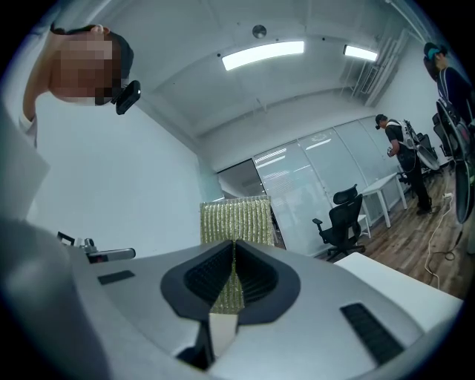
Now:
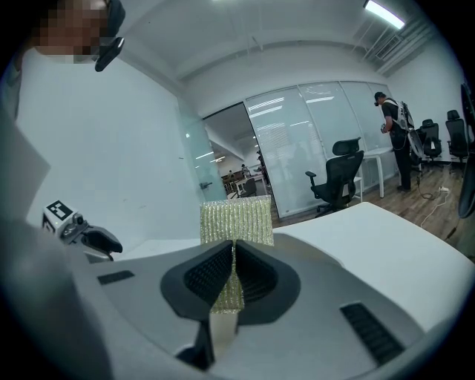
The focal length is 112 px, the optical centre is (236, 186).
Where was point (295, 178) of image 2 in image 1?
[304, 223]
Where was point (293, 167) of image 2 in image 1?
[300, 212]
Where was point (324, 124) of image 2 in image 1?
[324, 168]
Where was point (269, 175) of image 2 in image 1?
[277, 221]
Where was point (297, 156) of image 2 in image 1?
[303, 201]
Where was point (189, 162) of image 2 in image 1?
hidden
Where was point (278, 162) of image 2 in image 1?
[286, 207]
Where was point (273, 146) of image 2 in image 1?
[279, 192]
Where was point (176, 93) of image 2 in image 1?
[193, 147]
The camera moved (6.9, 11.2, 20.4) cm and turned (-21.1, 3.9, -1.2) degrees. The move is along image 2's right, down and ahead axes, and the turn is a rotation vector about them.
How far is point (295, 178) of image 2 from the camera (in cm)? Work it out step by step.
Match in image 1: (304, 223)
Lens distortion: too large to triangulate
Depth by eye ≈ 190.5 cm
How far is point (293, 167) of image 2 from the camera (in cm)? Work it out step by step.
Match in image 1: (300, 212)
Lens distortion: too large to triangulate
Depth by eye ≈ 188.3 cm
